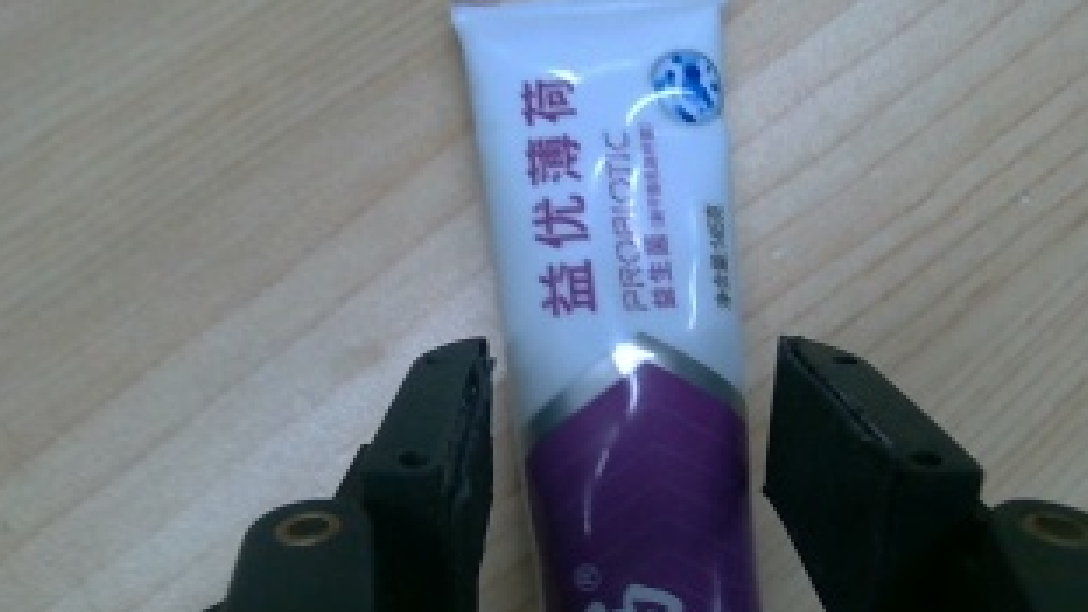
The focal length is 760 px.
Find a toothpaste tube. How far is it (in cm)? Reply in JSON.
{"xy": [592, 64], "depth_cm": 11.8}
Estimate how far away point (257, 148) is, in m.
0.132
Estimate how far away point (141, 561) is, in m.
0.126
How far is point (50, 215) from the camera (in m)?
0.131
